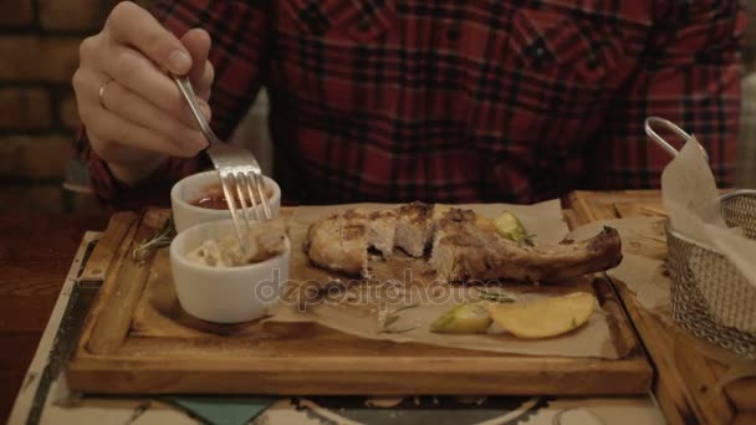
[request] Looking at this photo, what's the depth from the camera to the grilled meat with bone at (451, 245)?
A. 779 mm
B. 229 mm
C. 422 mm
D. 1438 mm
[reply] A. 779 mm
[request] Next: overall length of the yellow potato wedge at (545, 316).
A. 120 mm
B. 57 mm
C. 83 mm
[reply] B. 57 mm
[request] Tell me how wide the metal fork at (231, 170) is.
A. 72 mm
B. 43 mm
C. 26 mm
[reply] C. 26 mm
